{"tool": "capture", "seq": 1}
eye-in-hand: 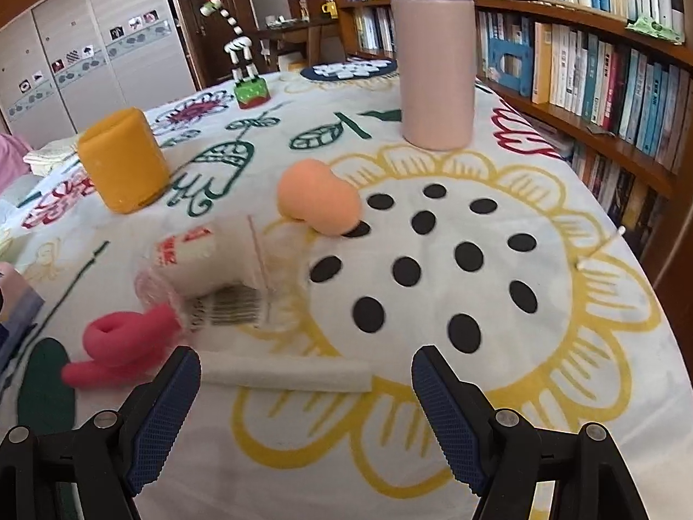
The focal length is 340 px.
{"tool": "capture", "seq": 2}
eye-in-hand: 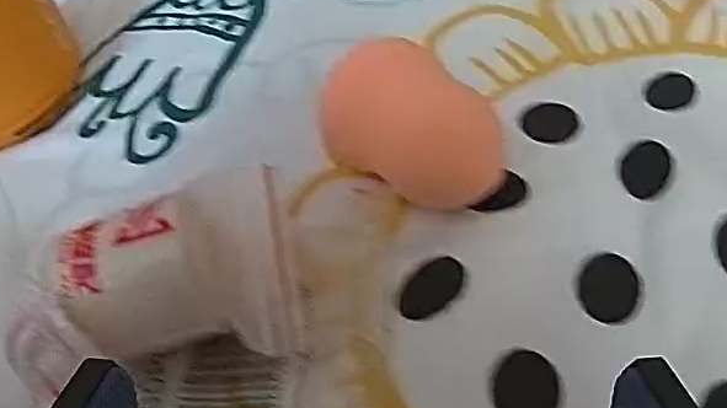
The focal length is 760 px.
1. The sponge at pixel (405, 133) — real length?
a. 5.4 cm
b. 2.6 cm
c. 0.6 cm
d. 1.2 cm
a
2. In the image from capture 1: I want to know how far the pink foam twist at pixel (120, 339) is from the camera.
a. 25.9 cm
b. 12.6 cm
b
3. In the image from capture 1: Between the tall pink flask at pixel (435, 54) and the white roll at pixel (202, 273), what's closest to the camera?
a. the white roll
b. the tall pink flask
a
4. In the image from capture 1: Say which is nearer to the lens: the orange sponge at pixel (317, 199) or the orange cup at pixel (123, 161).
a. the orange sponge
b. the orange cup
a
